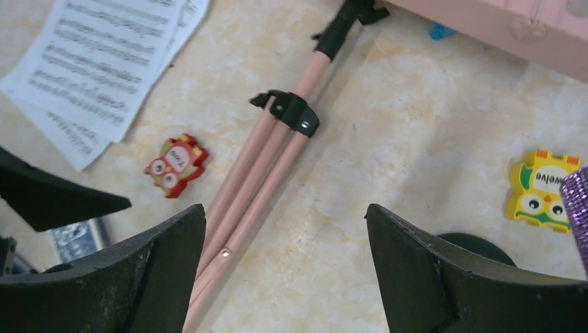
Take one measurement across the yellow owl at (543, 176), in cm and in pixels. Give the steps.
Physical span ≈ 7.0 cm
Endpoints: (536, 225), (547, 150)
Apparent span = √((547 - 536)² + (225 - 150)²) = 76 px
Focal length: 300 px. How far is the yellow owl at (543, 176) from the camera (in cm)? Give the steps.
Distance = focal length · physical span / apparent span = 300 · 7.0 / 76 = 27.6 cm
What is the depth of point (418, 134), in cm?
31.6
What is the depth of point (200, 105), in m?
0.372
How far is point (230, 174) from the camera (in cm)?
29.6
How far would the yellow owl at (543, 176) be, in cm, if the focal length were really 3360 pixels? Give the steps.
Distance = focal length · physical span / apparent span = 3360 · 7.0 / 76 = 309.5 cm
